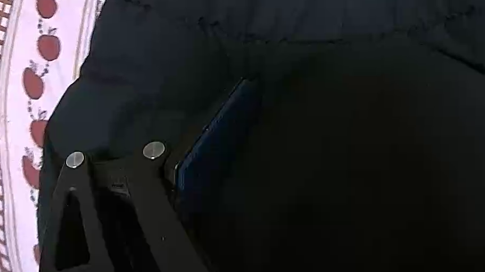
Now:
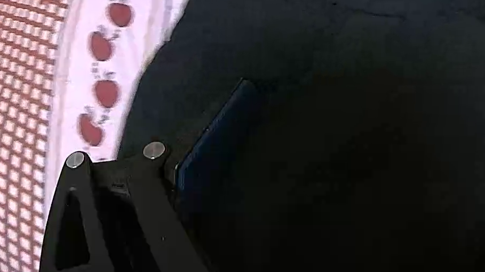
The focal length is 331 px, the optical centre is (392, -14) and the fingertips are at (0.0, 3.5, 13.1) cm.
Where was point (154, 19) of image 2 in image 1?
[80, 50]
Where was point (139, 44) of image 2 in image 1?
[68, 77]
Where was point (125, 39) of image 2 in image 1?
[54, 73]
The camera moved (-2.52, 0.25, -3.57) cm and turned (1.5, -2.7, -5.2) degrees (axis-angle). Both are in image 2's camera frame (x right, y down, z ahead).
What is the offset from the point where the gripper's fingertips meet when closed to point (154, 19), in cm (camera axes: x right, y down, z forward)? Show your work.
In image 1: (80, 50)
Lens distortion: too large to triangulate
Depth by eye ~ 15.9 cm
Right of the camera ~ -14.2 cm
Down from the camera ~ 2.0 cm
From the fingertips = (right, down, depth) - fingertips = (-14.2, 2.0, 15.9) - (0.0, 3.5, 13.1) = (-14.2, -1.5, 2.8) cm
Between the fingers? no
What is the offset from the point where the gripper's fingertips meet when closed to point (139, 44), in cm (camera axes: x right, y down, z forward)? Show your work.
In image 1: (68, 77)
Lens distortion: too large to triangulate
Depth by eye ~ 14.6 cm
Right of the camera ~ -14.5 cm
Down from the camera ~ 3.3 cm
From the fingertips = (right, down, depth) - fingertips = (-14.5, 3.3, 14.6) - (0.0, 3.5, 13.1) = (-14.5, -0.2, 1.5) cm
Between the fingers? no
